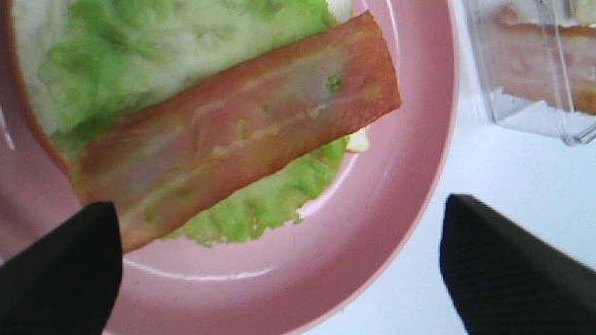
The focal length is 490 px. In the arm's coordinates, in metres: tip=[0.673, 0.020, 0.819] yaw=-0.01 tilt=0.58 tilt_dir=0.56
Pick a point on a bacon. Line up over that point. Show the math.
Bacon: pixel (176, 156)
Where the gripper would land: (204, 189)
Gap right in the image ≈ -0.009 m
Gap up in the image ≈ 0.012 m
Image right, in the arm's axes = (cos(yaw), sin(yaw)) = (cos(-0.01), sin(-0.01)) = (1.000, -0.010)
Image up, in the arm's axes = (-sin(yaw), cos(yaw)) = (0.010, 1.000)
Move = gap right × image right + gap up × image up = -0.009 × (1.000, -0.010) + 0.012 × (0.010, 1.000) = (-0.009, 0.012) m
New position = tip + move = (0.673, 0.020) + (-0.009, 0.012) = (0.664, 0.032) m
Length of the move = √((-0.009)² + 0.012²) = 0.015 m
Lined up before moving (within 0.02 m)? 0.015 < 0.02, so yes
